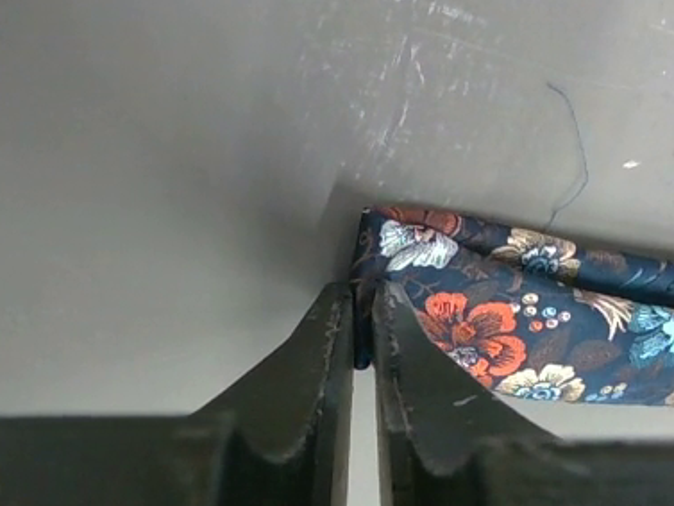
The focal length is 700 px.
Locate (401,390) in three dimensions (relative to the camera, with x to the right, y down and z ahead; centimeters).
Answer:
(0.8, 1.7, 9.0)

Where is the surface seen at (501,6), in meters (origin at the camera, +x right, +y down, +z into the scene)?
(0.033, -0.049, 0.136)

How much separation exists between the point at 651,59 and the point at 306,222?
0.09 m

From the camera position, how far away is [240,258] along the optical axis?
14.5cm

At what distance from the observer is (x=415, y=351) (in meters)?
0.10

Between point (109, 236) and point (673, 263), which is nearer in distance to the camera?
point (109, 236)

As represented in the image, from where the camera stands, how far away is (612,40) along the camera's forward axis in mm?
147

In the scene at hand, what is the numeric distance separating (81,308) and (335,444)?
0.08 meters

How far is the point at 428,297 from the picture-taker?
14.8cm

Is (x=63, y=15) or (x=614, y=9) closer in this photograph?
(x=63, y=15)

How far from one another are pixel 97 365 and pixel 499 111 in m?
0.10

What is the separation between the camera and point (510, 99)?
14.6 cm

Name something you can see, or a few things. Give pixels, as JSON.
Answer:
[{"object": "tie", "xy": [617, 324]}]

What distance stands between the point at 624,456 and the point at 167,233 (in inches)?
4.57

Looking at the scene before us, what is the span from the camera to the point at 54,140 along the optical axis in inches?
4.88

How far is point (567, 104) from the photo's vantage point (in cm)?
15.1

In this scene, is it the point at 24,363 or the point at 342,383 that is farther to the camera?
the point at 24,363

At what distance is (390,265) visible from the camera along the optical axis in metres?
0.14
